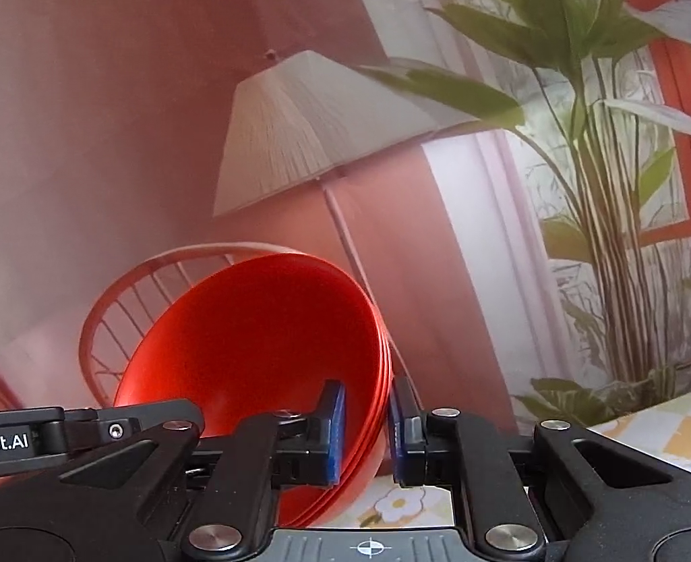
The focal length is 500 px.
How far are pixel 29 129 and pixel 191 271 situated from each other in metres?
0.26

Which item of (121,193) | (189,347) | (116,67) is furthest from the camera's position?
(121,193)

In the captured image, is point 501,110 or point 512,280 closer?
point 501,110

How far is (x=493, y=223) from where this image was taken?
53.3 cm

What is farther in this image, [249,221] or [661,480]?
[249,221]

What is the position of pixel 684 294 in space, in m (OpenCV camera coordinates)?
(0.426, 0.019, 0.531)

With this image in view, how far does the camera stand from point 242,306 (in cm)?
20.0

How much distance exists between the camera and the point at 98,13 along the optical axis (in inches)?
17.29

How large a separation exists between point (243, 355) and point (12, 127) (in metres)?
0.49

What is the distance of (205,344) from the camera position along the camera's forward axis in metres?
0.20

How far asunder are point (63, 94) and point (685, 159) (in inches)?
28.11

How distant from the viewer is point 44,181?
1.664 feet

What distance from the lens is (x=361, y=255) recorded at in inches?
21.57

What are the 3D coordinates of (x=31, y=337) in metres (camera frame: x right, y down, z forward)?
(-0.429, 0.079, 0.589)

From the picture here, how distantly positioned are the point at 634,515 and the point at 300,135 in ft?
1.57

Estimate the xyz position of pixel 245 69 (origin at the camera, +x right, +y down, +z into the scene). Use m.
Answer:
(-0.101, -0.209, 0.464)

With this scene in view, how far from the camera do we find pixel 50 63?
456mm

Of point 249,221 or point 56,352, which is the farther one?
point 56,352

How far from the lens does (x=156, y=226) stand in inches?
20.85

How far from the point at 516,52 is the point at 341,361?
42.2cm

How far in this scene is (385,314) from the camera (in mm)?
584

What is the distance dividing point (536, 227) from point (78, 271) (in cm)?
53.9

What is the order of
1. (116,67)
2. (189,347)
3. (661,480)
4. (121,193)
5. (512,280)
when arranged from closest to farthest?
1. (661,480)
2. (189,347)
3. (116,67)
4. (121,193)
5. (512,280)
